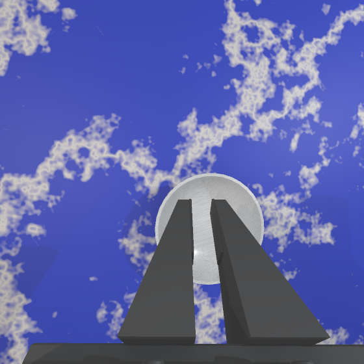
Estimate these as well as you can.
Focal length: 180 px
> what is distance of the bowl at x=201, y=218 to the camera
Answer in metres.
0.219 metres
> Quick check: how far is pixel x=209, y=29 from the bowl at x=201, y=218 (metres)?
0.228 metres
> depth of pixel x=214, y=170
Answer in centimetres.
22.4 centimetres
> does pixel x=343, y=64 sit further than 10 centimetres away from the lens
yes
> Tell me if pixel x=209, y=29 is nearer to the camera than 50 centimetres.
yes
